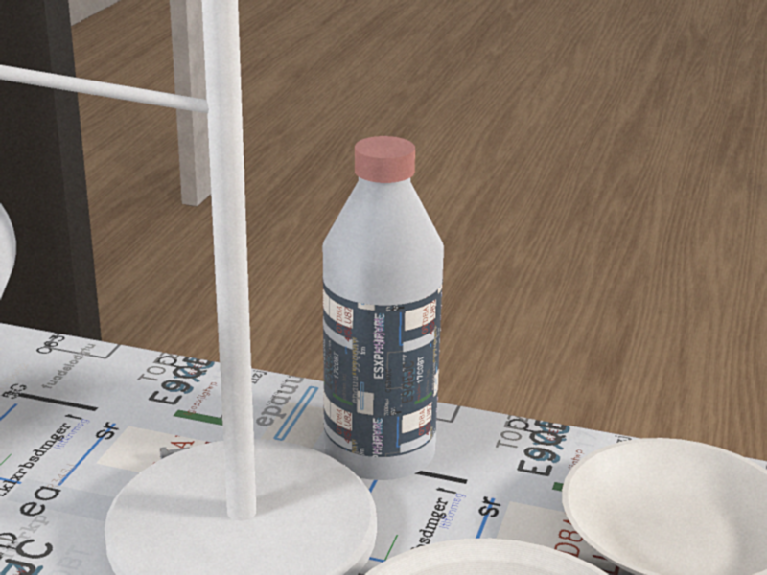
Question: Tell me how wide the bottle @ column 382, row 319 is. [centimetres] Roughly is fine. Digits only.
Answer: 6

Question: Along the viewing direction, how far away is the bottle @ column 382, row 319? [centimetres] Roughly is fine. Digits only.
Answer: 65

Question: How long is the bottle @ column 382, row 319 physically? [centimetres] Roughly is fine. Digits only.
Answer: 19

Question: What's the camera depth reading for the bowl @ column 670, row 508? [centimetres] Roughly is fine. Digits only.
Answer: 67

